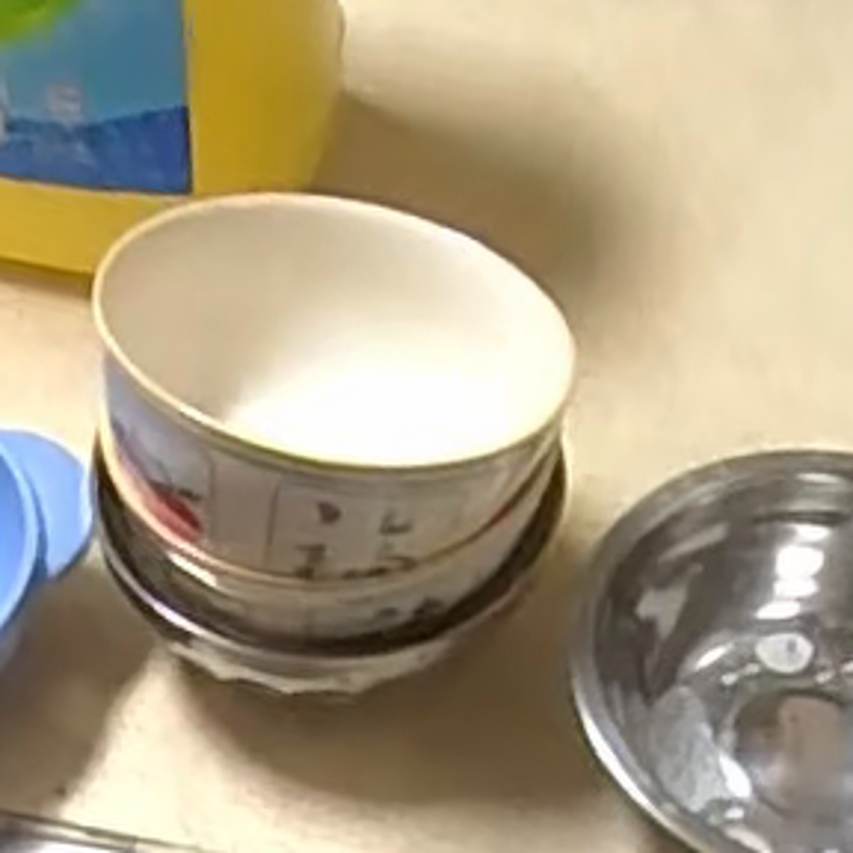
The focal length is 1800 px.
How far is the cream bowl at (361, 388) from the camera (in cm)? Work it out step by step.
Edges: (101, 382), (574, 382)
Actual size ≈ 11.7 cm
Apparent size = 574 - 101 = 473 px
Distance = focal length × actual size / apparent size = 1800 × 11.7 / 473 = 44.5 cm
